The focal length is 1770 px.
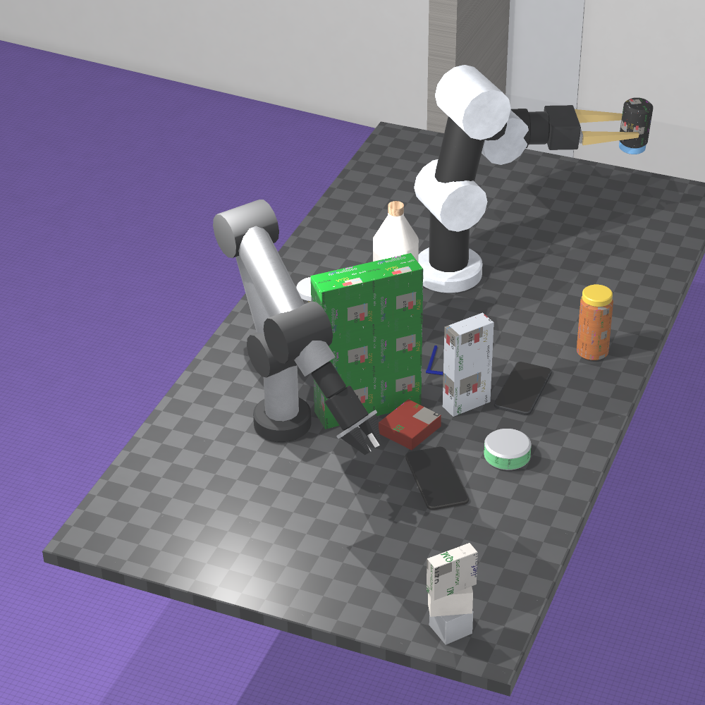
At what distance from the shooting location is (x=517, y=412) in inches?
131.70

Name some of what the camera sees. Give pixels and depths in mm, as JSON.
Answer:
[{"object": "can", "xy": [507, 449], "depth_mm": 3209}, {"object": "box", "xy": [409, 424], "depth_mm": 3279}]

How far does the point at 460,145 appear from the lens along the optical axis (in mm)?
3505

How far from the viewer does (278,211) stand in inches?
218.61

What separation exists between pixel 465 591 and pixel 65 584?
164.8 centimetres

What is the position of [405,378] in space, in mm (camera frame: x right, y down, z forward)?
(100, 48, 3318)

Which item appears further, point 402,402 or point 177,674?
point 177,674

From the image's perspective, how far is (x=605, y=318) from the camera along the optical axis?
3.42 m

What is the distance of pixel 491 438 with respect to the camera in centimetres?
323.5

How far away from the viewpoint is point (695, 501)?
443.5 centimetres

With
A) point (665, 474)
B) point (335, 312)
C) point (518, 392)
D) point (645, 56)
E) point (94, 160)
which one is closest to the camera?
point (335, 312)

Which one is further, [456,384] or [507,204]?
[507,204]

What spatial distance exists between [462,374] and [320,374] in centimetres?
38.4

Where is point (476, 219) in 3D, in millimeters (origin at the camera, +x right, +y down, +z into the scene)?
(251, -270, 3594)

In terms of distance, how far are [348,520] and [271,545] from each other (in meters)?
0.15

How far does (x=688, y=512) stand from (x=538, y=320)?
104.2cm

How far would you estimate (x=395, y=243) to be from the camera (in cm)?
337.1

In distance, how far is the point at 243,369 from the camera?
136.57 inches
